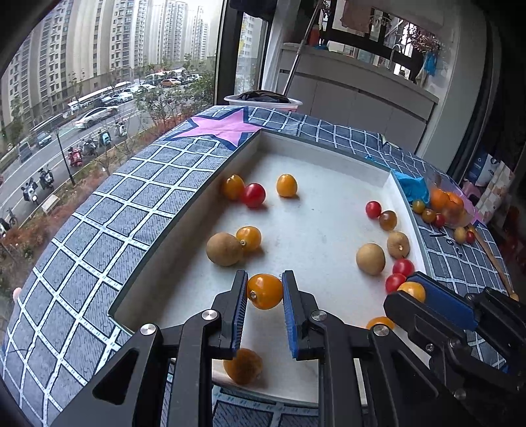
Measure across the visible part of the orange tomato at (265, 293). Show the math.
True size ≈ 2.1 cm
Opposite edges: (265, 273), (265, 310)
Size in pixels = 310 - 273 = 37 px
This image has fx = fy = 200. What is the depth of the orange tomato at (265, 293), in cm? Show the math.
Depth = focal length · true size / size in pixels = 200 · 2.1 / 37 = 11.4 cm
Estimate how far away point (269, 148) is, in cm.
28.5
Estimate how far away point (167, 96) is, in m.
0.962
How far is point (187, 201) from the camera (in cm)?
14.2
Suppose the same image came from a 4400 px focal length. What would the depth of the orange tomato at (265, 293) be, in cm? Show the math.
Depth = focal length · true size / size in pixels = 4400 · 2.1 / 37 = 249.7 cm
